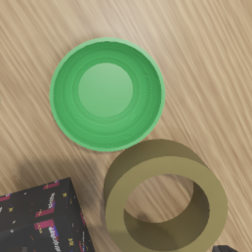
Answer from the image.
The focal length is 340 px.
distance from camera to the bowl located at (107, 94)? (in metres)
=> 0.317 metres
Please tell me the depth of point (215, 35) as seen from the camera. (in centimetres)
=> 31.8 centimetres
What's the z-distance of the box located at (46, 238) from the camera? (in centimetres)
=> 27.4 centimetres
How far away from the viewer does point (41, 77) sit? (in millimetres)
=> 310 millimetres
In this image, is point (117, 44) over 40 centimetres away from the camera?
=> Nope
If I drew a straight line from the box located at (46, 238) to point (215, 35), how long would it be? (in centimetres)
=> 23.0 centimetres
